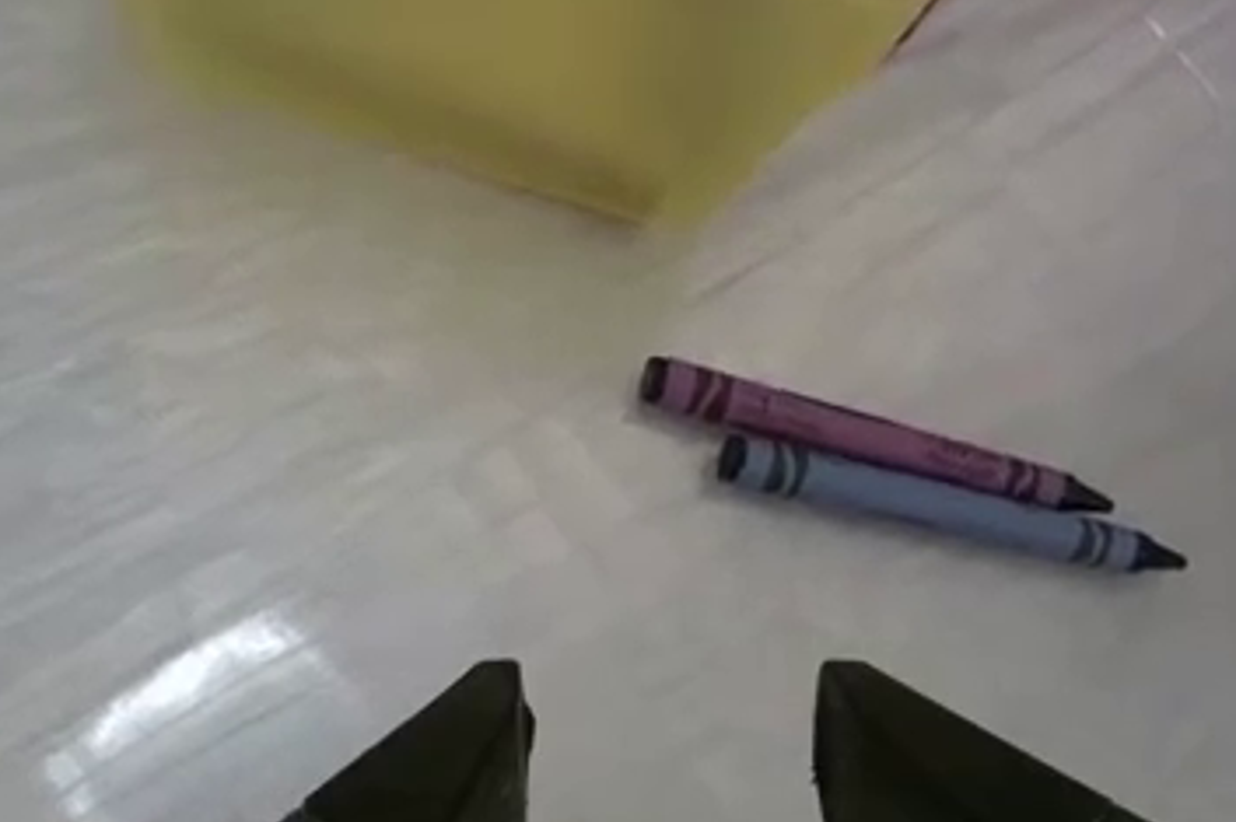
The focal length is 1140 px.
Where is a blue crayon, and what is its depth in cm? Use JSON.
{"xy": [779, 470], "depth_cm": 19.3}
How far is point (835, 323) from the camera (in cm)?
21.4
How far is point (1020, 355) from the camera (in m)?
0.224
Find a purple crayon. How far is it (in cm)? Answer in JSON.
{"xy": [691, 390], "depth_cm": 19.4}
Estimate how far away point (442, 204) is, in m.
0.200
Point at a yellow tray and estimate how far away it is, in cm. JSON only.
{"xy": [481, 19], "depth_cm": 17.1}
